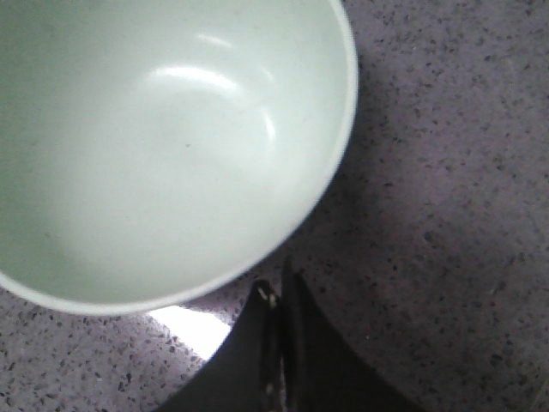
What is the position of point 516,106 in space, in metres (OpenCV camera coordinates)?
(0.097, -0.036, 0.169)

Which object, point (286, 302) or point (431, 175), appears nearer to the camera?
point (286, 302)

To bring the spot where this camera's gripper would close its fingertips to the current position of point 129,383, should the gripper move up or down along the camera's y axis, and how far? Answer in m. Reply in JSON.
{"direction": "down", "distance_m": 0.037}

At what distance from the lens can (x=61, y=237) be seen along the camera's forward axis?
5.67 inches

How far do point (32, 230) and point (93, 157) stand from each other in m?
0.041

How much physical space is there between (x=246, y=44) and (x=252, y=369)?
129 millimetres

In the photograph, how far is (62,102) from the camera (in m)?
0.164

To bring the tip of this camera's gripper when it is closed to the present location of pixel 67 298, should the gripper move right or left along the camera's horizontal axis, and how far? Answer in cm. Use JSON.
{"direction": "left", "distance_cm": 5.5}

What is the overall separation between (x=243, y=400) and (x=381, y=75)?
15.0 centimetres

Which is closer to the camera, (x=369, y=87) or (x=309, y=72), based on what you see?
(x=309, y=72)

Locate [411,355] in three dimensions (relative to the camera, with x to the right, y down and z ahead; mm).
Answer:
(49, 56, 149)

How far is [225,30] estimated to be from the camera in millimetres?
166

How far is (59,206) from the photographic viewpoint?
15.2cm

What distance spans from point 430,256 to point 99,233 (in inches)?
4.76

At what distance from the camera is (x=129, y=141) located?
173 millimetres

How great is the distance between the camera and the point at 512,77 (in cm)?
17.2

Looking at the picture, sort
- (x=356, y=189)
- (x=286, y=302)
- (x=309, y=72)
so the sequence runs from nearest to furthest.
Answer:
1. (x=286, y=302)
2. (x=309, y=72)
3. (x=356, y=189)

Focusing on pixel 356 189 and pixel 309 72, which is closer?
pixel 309 72

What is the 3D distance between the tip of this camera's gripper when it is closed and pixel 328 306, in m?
0.045

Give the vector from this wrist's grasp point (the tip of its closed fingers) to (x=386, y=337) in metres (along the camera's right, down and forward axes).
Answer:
(0.038, 0.018, 0.035)

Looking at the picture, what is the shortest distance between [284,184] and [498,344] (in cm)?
9.3

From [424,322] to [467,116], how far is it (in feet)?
0.271

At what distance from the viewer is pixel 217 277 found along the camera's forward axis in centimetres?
10.7

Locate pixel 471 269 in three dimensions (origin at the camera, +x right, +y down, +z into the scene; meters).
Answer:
(0.072, 0.027, 0.154)

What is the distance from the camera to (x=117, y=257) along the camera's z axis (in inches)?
5.73

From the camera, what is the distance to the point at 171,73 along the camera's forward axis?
0.580ft

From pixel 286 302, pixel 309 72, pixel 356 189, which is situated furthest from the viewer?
pixel 356 189
